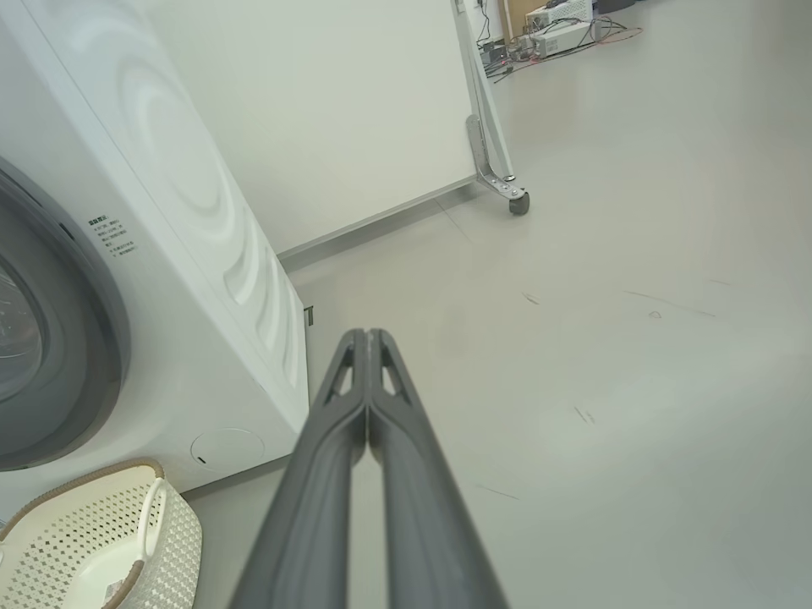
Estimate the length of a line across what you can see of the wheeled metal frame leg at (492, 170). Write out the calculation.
Actual span ≈ 24.1 cm
Opposite edges: (468, 132), (521, 215)
Span in the image = √((521 − 468)² + (215 − 132)²) = 98 px
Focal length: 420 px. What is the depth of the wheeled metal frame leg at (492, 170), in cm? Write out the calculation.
Depth = focal length × actual span / span in the image = 420 × 24.1 / 98 = 103.3 cm
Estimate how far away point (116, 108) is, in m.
0.428
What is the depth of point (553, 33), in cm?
207.1
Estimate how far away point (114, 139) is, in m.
0.406
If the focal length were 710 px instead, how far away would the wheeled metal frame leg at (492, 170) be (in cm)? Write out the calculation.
Depth = focal length × actual span / span in the image = 710 × 24.1 / 98 = 174.6 cm
